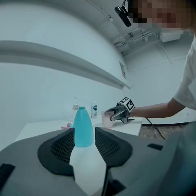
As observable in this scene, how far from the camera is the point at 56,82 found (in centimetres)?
55.1

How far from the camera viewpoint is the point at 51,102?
19.80 inches

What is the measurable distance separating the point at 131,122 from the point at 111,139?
0.45 meters

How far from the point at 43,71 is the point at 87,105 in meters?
0.68

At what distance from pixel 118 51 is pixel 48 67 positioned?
2579 millimetres

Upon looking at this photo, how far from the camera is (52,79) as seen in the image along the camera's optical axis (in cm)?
52.4

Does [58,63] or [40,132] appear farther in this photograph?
[58,63]

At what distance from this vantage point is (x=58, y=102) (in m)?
0.55

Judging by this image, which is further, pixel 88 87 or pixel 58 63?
pixel 88 87

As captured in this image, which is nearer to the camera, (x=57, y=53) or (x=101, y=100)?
(x=57, y=53)

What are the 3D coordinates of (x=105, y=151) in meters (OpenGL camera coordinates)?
(0.014, -0.078, -0.077)

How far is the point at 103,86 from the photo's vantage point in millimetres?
1202

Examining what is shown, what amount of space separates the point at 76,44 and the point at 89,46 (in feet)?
0.94

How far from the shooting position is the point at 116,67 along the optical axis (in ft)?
4.96

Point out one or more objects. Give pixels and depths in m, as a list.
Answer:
- teal bottle [84,129]: 0.189 m

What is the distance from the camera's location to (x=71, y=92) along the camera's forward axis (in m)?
0.68

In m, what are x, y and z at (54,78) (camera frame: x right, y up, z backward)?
(-0.449, 0.213, -0.542)

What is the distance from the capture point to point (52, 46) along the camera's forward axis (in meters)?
0.40
